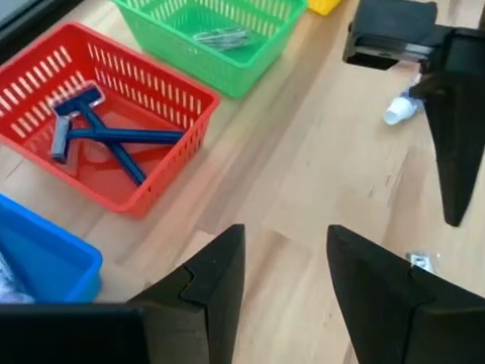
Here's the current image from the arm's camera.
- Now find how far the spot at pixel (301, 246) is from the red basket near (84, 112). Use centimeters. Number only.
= 21.1
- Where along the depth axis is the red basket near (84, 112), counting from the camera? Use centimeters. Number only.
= 28.1
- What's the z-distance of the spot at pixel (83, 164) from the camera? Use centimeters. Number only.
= 27.4
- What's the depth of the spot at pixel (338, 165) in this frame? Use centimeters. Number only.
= 28.9
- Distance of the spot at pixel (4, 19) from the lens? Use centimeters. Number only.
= 32.9
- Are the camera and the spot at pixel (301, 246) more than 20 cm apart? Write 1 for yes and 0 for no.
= 1
